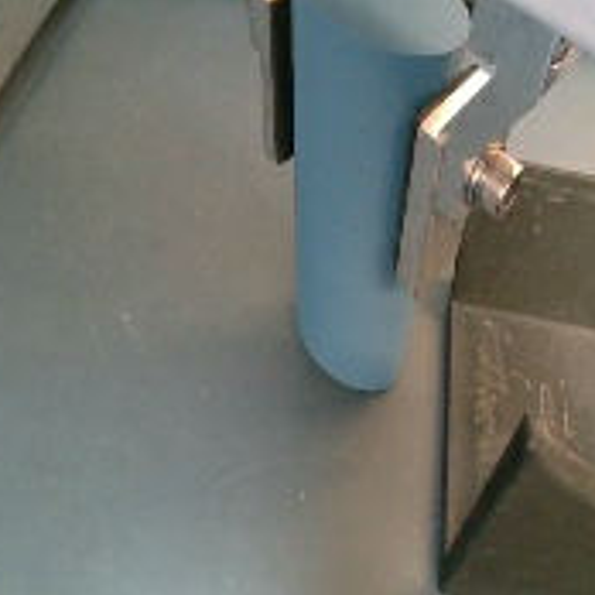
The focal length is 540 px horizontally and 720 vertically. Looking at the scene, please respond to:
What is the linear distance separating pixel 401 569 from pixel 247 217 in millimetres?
118

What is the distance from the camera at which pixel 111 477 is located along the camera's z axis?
17.1 cm

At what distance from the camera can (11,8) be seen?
258 mm

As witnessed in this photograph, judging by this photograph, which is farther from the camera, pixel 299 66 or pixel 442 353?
pixel 442 353

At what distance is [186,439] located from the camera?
6.97 inches

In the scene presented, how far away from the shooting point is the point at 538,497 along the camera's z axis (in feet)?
0.345

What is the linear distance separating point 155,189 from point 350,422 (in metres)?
0.112

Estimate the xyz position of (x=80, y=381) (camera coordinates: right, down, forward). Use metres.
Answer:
(-0.074, 0.022, 0.187)

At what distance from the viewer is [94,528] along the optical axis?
0.164 metres

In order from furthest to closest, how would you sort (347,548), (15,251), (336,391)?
(15,251), (336,391), (347,548)

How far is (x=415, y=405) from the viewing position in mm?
182

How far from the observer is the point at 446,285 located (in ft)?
0.673

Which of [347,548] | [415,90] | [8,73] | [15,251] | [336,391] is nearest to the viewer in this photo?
[415,90]

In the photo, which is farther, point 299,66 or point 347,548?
point 347,548

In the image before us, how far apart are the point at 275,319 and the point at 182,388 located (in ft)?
0.124

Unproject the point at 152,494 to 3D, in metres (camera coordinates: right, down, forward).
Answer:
(-0.045, 0.046, 0.169)

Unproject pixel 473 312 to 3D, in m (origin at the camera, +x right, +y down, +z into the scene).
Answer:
(0.064, 0.004, 0.191)

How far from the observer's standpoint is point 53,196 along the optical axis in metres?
0.226

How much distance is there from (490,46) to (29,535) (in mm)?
161

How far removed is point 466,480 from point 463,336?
0.040 meters

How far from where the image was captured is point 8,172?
0.762 ft

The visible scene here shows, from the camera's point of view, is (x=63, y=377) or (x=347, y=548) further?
(x=63, y=377)

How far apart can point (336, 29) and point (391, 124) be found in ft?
0.066
